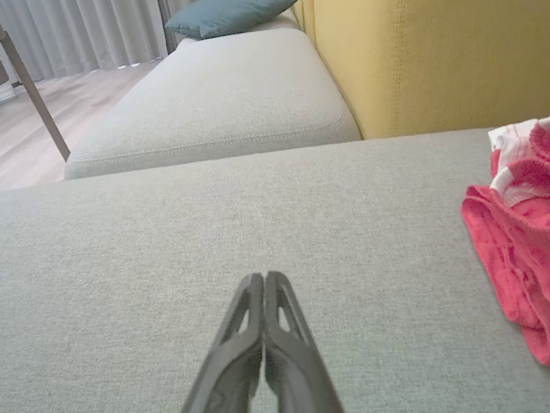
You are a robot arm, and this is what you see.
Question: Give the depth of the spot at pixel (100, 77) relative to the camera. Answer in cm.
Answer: Approximately 335.1 centimeters.

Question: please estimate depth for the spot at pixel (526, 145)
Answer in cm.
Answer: Somewhere near 25.7 centimeters.

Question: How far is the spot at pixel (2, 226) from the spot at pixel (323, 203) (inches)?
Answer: It's about 13.6 inches.

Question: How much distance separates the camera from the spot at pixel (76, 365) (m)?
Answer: 0.224 meters or so.

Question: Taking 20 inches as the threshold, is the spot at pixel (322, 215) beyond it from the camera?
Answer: no

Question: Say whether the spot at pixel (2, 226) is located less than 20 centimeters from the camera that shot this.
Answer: no

